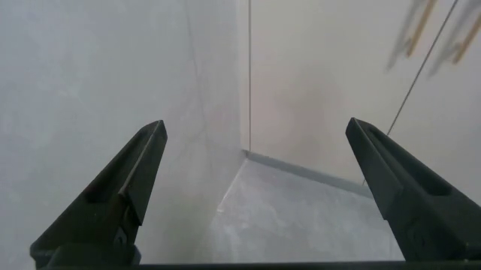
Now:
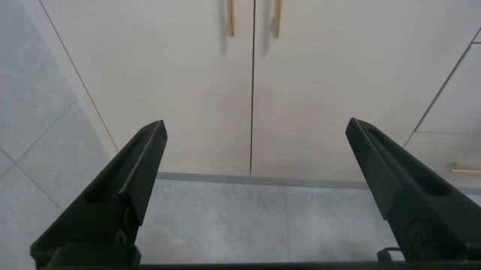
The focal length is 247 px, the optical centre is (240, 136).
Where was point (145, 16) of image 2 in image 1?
[332, 29]
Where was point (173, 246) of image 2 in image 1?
[280, 223]
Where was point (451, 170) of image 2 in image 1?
out of view
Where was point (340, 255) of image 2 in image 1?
out of view
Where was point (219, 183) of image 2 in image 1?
[324, 181]
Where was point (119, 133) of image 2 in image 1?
[261, 117]
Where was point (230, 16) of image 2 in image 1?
[414, 38]
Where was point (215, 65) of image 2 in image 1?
[376, 77]
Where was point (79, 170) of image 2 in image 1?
[228, 140]
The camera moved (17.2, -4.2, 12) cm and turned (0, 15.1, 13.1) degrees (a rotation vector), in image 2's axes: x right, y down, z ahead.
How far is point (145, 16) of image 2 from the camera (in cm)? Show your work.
In image 1: (332, 29)
Lens distortion: small
Corrected for the turn = (332, 29) rotated by (0, -15.1, -13.1) degrees = (239, 24)
Shift in x = 239 - 145 = 94 px
Pixels from centre = 239 - 240 = -1 px
Depth = (focal length × move right - pixels from centre × move ahead) / shift = (247 × 17.2 - (-1) × 12) / 94 = (4248.4 - (-12)) / 94 = 4260.4 / 94 = 45.3 cm
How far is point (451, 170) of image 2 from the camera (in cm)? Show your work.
In image 1: out of view, so can't triangulate
Depth ≈ 66.6 cm
